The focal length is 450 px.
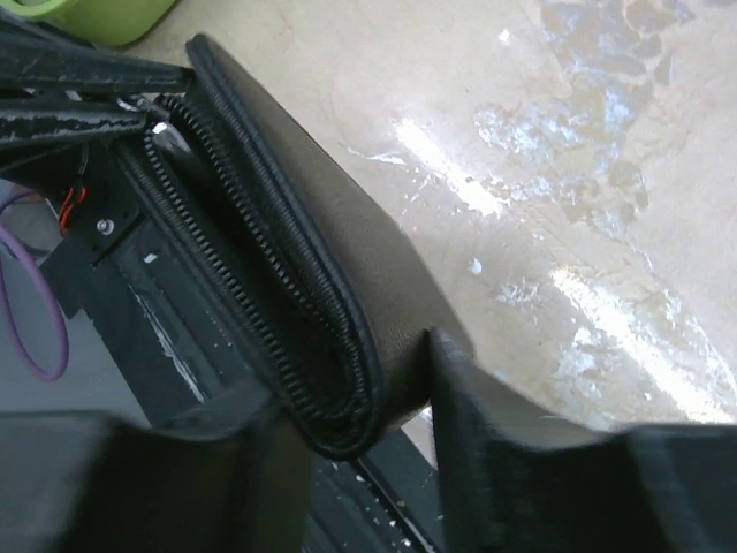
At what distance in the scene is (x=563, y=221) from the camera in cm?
28.4

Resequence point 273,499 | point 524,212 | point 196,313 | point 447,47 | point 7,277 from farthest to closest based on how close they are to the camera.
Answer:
point 7,277
point 196,313
point 447,47
point 524,212
point 273,499

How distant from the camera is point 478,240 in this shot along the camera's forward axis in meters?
0.30

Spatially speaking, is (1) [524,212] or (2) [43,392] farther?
(2) [43,392]

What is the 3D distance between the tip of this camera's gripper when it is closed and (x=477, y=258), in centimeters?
16.6

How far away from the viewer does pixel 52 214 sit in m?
0.42

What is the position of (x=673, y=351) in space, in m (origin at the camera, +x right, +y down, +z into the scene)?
(0.168, 0.039, 0.255)

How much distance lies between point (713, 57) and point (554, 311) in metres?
0.18

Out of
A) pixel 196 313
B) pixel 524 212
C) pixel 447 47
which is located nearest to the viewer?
pixel 524 212

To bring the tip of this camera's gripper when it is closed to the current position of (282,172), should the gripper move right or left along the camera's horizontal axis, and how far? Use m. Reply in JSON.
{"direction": "left", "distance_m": 0.019}

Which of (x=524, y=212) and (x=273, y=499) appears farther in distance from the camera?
(x=524, y=212)

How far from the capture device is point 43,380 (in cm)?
38.9

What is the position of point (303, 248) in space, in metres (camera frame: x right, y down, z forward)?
(-0.016, -0.007, 0.097)

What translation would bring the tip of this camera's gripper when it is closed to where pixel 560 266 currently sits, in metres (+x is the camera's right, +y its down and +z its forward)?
(0.115, -0.028, 0.131)

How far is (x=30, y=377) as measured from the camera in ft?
1.29

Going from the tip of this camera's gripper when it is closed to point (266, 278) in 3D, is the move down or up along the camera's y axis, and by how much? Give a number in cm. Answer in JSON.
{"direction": "up", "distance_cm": 1.9}

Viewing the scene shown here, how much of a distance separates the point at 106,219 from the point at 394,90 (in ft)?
0.88

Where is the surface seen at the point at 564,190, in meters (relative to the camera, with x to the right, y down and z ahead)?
(0.119, -0.059, 0.286)

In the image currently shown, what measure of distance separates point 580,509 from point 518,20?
35.2 centimetres

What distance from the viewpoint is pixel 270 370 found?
0.09 meters

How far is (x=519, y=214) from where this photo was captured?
293 millimetres

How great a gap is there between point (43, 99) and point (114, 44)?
1.336 feet

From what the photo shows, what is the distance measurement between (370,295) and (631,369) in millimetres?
220

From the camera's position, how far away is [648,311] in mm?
262

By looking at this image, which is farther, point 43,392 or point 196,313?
point 43,392

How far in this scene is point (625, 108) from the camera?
0.28 meters

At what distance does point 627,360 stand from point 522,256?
0.09m
